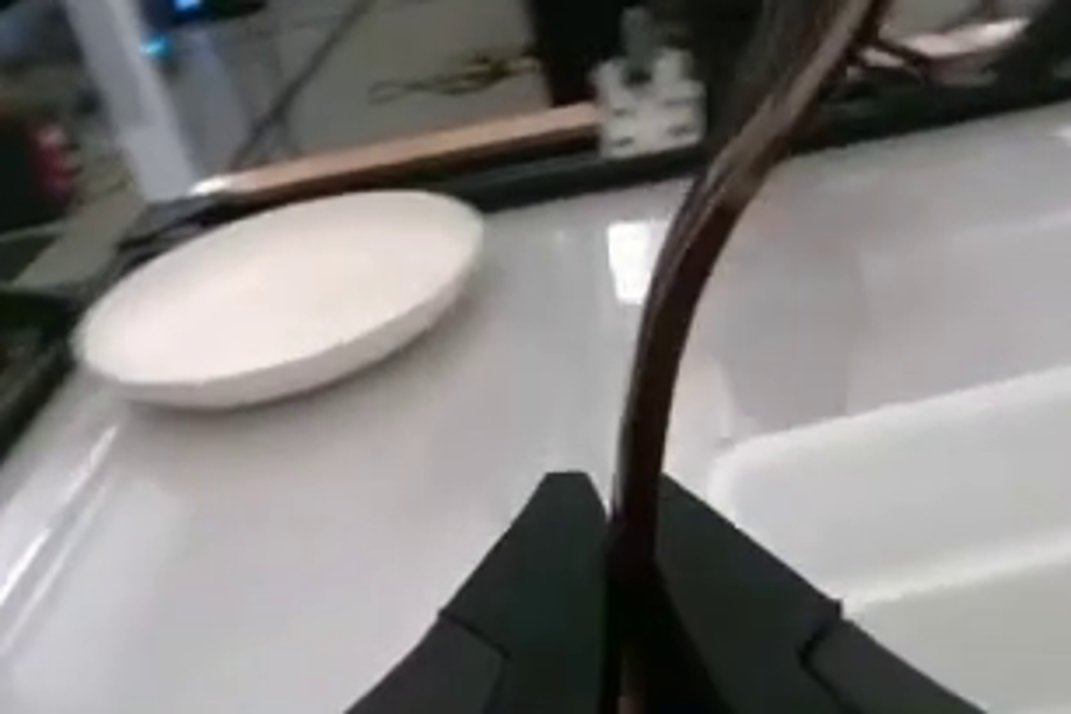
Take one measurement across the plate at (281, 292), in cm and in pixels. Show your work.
Actual span ~ 19.3 cm
Edges: (81, 365), (483, 242)
Apparent span = sqrt((483 - 81)**2 + (365 - 242)**2) = 420 px
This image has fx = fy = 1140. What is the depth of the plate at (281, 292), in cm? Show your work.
Depth = focal length * actual span / apparent span = 1140 * 19.3 / 420 = 52.4 cm
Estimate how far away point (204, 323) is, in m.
0.556
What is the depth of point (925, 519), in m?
0.309
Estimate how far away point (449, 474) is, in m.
0.421
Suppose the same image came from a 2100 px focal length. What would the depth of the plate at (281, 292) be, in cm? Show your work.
Depth = focal length * actual span / apparent span = 2100 * 19.3 / 420 = 96.5 cm
